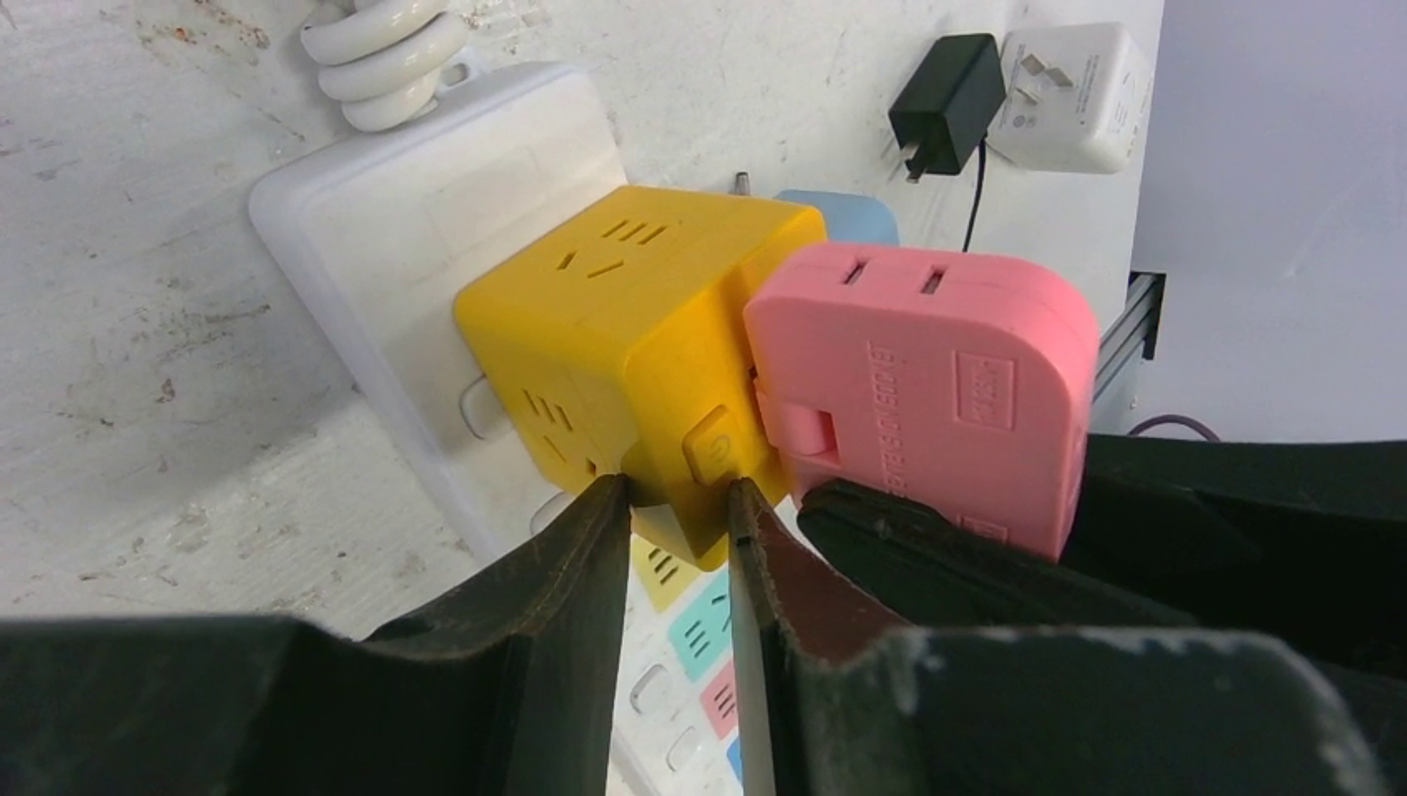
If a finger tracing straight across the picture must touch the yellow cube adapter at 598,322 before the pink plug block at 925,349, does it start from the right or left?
left
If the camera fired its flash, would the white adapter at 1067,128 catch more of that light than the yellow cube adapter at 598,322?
no
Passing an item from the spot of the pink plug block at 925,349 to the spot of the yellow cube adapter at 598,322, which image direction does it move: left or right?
left
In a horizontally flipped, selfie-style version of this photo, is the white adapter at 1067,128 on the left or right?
left
